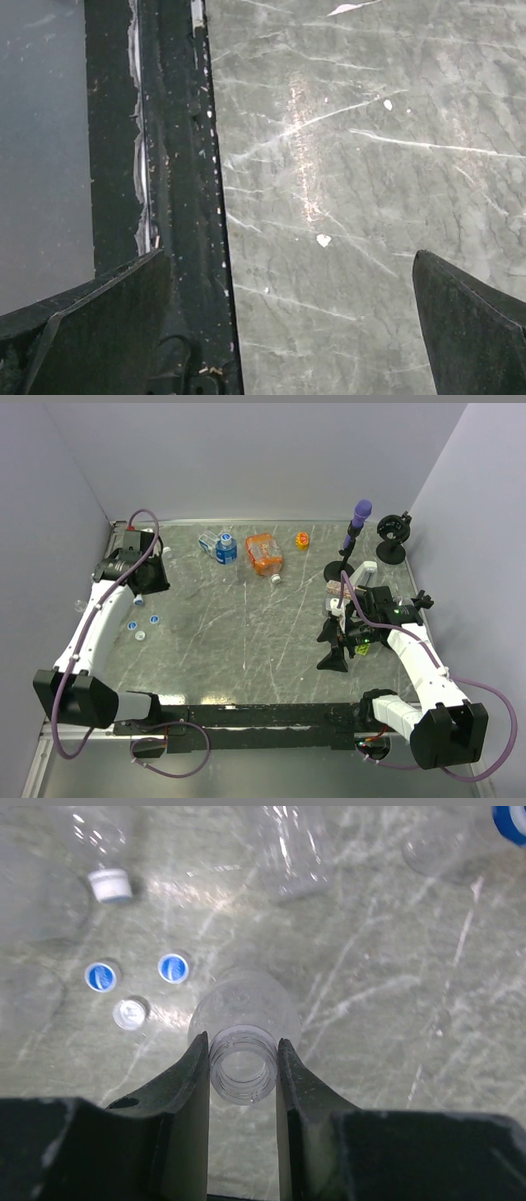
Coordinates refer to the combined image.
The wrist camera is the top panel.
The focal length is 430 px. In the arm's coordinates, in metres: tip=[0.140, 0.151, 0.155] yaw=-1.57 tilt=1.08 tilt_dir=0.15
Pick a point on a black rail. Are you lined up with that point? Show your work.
Black rail: at (178, 223)
Where the gripper would land if lowered vertically: (355, 277)
Error right in the picture ≈ -0.138 m
Error up in the picture ≈ 0.041 m
Picture right, in the arm's axes = (cos(yaw), sin(yaw)) = (cos(-1.57), sin(-1.57)) = (0.001, -1.000)
Picture up, in the arm's axes = (-sin(yaw), cos(yaw)) = (1.000, 0.001)
Move = error right × picture right + error up × picture up = -0.138 × (0.001, -1.000) + 0.041 × (1.000, 0.001) = (0.041, 0.138) m
Goal = tip + move = (0.140, 0.151) + (0.041, 0.138) = (0.181, 0.289) m
Length of the move = √(0.041² + 0.138²) = 0.144 m
Lined up (within 0.02 m)? 0.144 ≥ 0.02, so no
